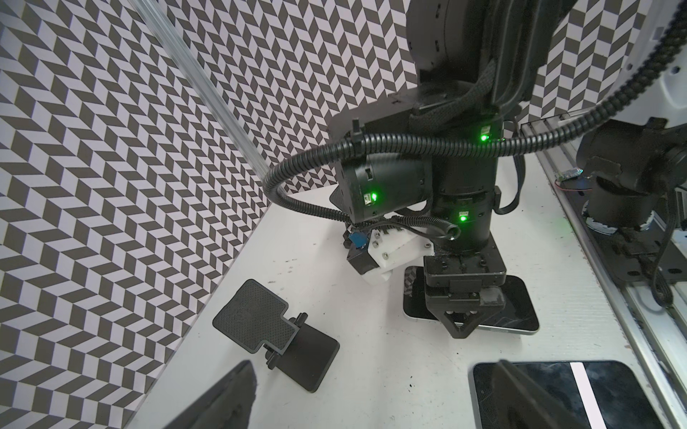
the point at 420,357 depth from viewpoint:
30 centimetres.
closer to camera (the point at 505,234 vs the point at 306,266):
The point at 505,234.
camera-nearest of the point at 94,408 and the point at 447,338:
The point at 447,338.
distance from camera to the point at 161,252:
49 centimetres.
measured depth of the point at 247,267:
56 centimetres.
